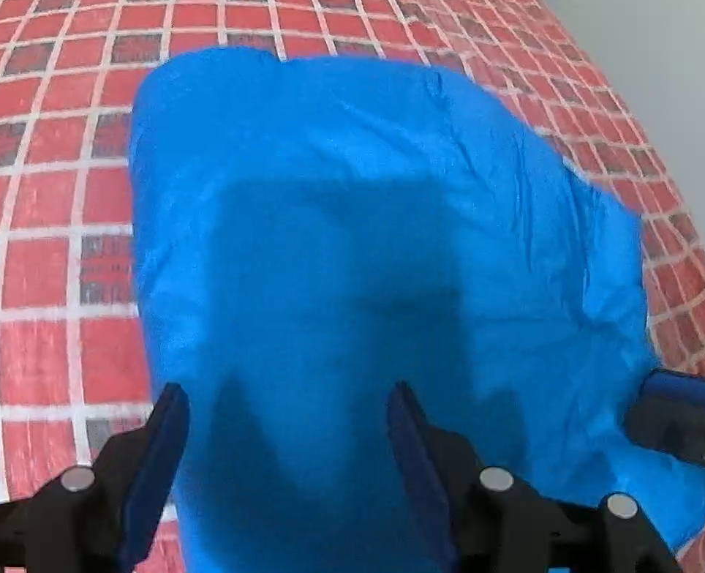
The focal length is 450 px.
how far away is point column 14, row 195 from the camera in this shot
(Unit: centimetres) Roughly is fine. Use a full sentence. In camera coordinates, point column 14, row 195 has a depth of 21 cm.
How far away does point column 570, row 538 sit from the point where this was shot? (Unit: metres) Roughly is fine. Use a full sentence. Measured from the camera, point column 570, row 538 is 0.07 m away.
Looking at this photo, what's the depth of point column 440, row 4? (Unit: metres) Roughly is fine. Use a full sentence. The distance between the lens and point column 440, row 4 is 0.47 m.
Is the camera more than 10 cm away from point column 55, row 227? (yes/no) yes
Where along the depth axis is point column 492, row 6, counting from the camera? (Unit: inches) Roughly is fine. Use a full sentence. The distance between the lens and point column 492, row 6 is 21 in.
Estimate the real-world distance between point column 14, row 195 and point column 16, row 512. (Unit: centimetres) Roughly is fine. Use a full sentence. The distance of point column 14, row 195 from point column 16, row 512 is about 23 cm.
